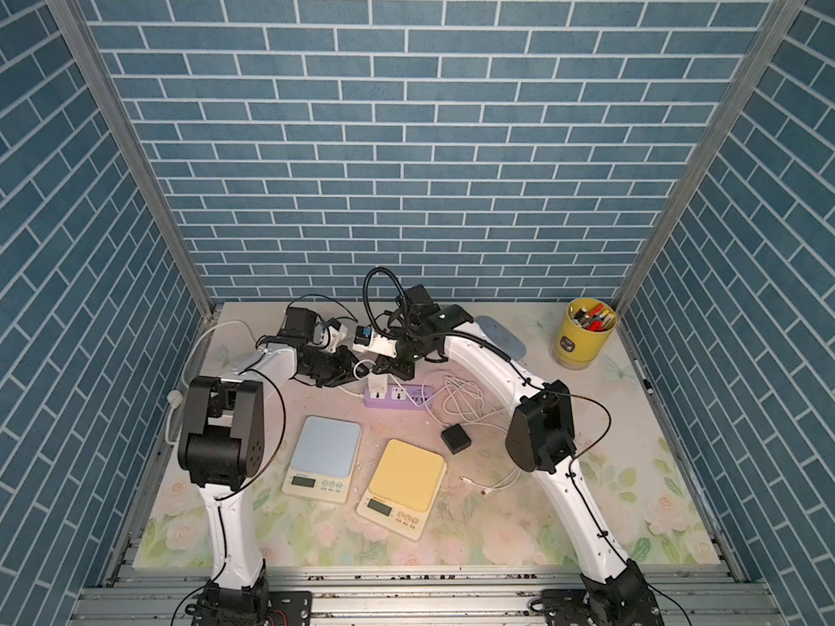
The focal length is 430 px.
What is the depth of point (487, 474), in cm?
92.3
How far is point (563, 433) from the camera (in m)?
0.67
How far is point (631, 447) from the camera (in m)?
0.97
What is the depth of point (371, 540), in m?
0.84
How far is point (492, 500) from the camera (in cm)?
88.8
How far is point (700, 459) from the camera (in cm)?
95.2
